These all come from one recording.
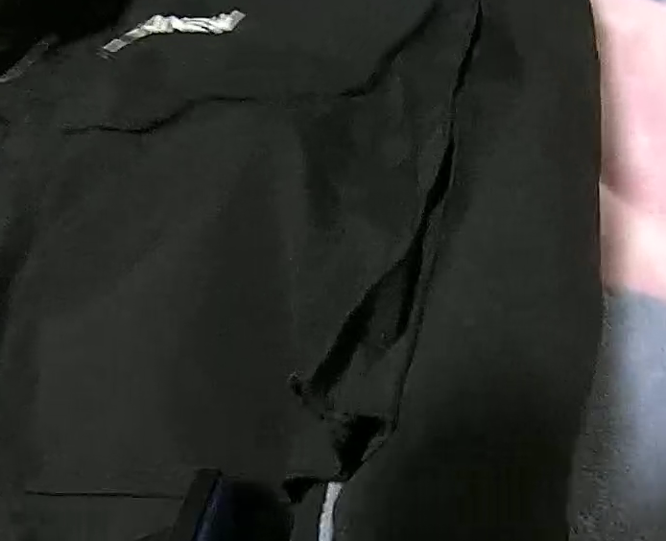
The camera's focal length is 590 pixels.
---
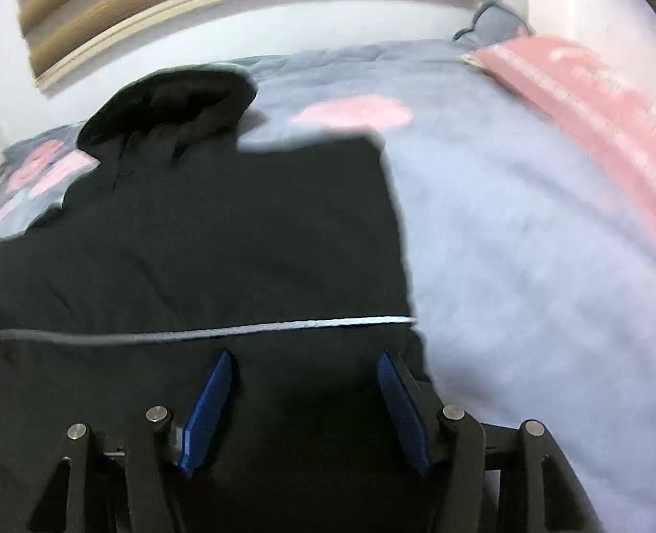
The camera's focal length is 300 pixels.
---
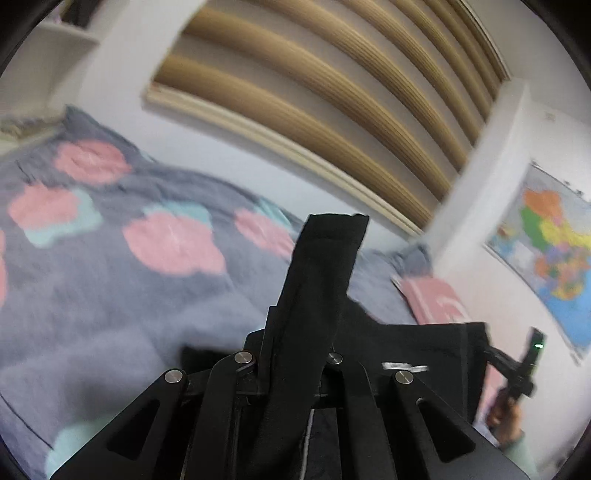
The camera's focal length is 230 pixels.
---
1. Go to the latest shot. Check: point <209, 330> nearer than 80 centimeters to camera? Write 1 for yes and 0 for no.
1
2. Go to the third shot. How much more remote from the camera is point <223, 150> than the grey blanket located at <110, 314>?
Something like 46.3 centimeters.
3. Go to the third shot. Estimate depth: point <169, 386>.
About 6.2 centimeters from the camera.
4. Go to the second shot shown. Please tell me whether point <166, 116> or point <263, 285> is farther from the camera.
Point <166, 116> is more distant.
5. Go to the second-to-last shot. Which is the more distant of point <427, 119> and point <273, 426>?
Point <427, 119> lies farther out.
